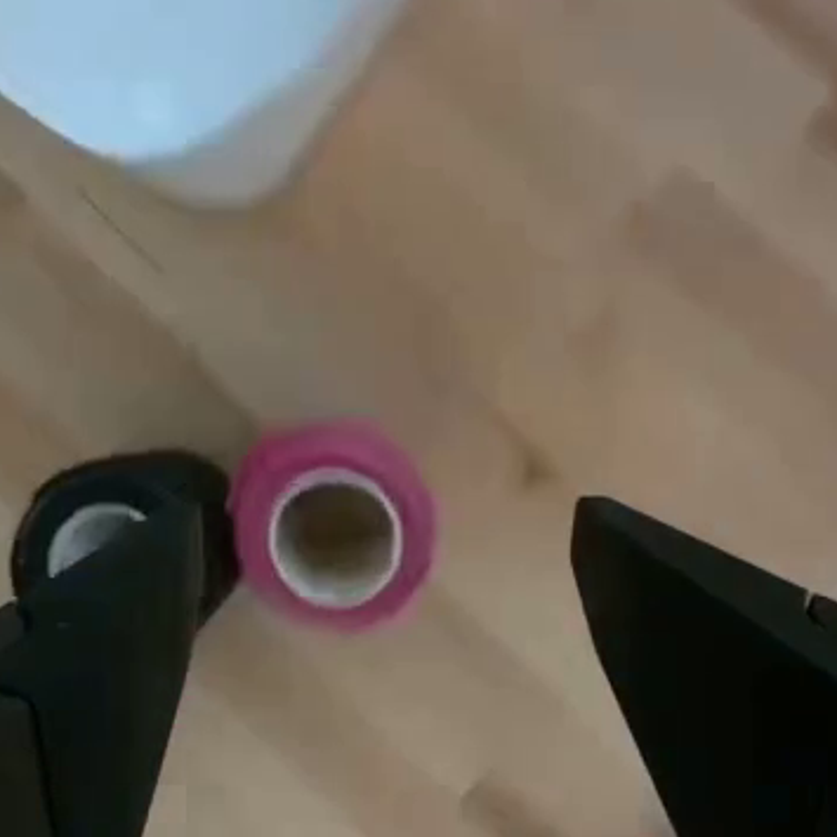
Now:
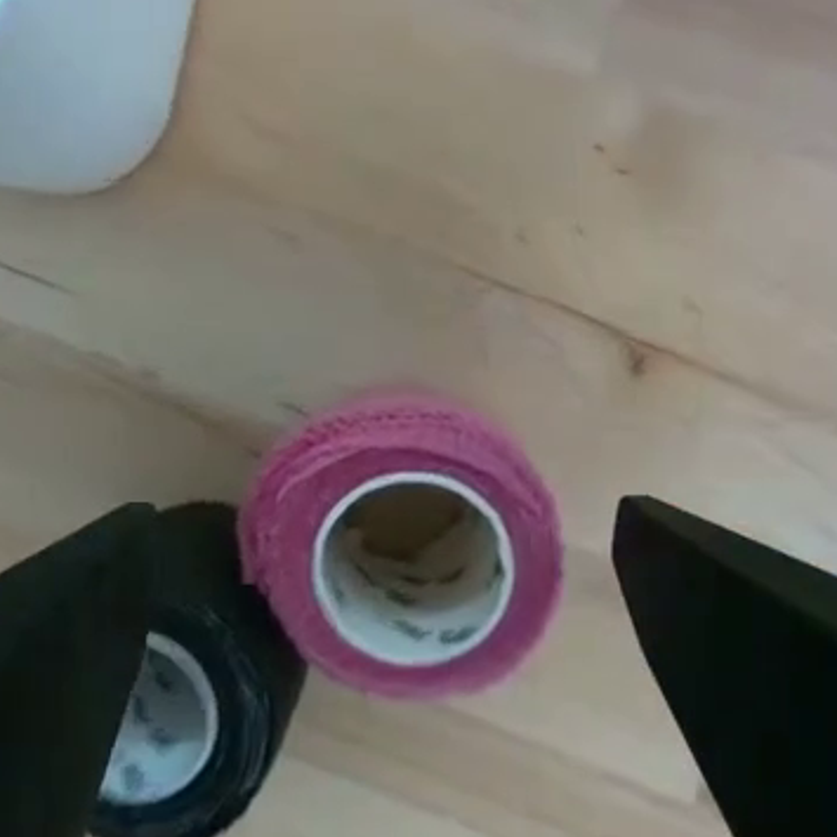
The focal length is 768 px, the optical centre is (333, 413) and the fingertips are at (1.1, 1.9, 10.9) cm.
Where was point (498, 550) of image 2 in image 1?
[392, 551]
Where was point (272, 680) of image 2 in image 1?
[215, 563]
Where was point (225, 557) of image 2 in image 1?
[208, 496]
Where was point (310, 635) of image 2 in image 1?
[254, 562]
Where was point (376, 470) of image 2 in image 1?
[334, 471]
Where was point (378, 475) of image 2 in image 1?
[334, 474]
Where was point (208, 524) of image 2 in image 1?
[198, 471]
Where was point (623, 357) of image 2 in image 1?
[523, 469]
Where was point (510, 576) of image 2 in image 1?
[395, 567]
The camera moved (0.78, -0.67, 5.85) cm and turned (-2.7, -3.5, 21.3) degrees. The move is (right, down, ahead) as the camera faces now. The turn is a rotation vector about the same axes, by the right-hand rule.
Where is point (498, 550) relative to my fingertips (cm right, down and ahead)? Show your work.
In image 1: (392, 551)
Lens distortion: small
Without the rotation = (392, 551) rotated by (2.7, 3.5, -21.3) degrees = (478, 476)
Disparity in y = 476 - 550 = -74 px
Pixels from centre = 476 - 413 = 63 px
Depth = (focal length × move down - pixels from centre × move ahead) / disparity = (768 × (-0.67) - 63 × 5.85) / (-74) = (-514.56 - 368.55) / (-74) = -883.11 / (-74) = 11.9 cm
Right of the camera = (x - centre x) × depth / focal length = (498 - 333) × 11.9 / 768 = 2.6 cm
Down from the camera = (y - centre y) × depth / focal length = (550 - 413) × 11.9 / 768 = 2.1 cm
Offset = (right, down, depth) - fingertips = (2.6, 2.1, 11.9) - (1.1, 1.9, 10.9) = (1.5, 0.2, 1.0) cm
Would the fingertips close on that exact spot? maybe
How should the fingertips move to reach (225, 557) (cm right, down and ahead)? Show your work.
In image 1: (208, 496)
Lens distortion: small
Without the rotation = (208, 496) rotated by (2.7, 3.5, -21.3) degrees = (287, 491)
Disparity in y = 491 - 557 = -66 px
Pixels from centre = 491 - 413 = 78 px
Depth = (focal length × move down - pixels from centre × move ahead) / disparity = (768 × (-0.67) - 78 × 5.85) / (-66) = (-514.56 - 456.3) / (-66) = -970.86 / (-66) = 14.7 cm
Right of the camera = (x - centre x) × depth / focal length = (225 - 333) × 14.7 / 768 = -2.1 cm
Down from the camera = (y - centre y) × depth / focal length = (557 - 413) × 14.7 / 768 = 2.8 cm
Offset = (right, down, depth) - fingertips = (-2.1, 2.8, 14.7) - (1.1, 1.9, 10.9) = (-3.2, 0.9, 3.8) cm
Would the fingertips close on that exact spot? no
